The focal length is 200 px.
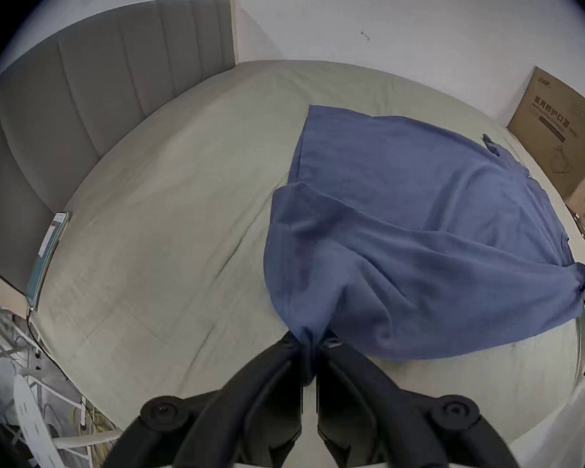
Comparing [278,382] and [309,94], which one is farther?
[309,94]

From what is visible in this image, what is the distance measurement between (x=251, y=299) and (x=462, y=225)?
0.224 meters

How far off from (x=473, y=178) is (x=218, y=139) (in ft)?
1.249

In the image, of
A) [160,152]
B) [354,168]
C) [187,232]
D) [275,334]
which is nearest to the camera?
[275,334]

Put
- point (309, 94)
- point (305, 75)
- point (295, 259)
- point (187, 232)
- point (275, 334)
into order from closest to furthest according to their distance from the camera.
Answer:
point (275, 334) → point (295, 259) → point (187, 232) → point (309, 94) → point (305, 75)

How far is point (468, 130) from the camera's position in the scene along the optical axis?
1.194 ft

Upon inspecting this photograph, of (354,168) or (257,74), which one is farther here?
(257,74)

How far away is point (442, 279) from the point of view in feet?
0.441

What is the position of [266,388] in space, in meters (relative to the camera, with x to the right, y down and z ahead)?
(-0.010, 0.055, 0.058)

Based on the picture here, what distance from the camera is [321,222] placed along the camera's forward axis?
0.172 m

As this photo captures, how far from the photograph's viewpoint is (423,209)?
185mm

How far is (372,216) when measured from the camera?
177 millimetres

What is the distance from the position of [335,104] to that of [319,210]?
290mm

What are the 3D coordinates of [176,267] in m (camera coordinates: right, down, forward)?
(-0.099, 0.027, 0.153)

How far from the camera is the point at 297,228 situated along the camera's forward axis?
0.168 metres

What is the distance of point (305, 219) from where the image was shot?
6.83 inches

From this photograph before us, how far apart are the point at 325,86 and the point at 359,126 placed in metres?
0.234

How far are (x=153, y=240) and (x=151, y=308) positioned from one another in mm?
68

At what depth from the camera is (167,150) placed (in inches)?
10.32

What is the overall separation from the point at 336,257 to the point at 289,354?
0.086m

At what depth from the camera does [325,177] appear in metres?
0.210

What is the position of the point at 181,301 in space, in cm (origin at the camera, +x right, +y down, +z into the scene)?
(-8.6, 5.1, 13.7)

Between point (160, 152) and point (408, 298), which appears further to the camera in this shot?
point (160, 152)
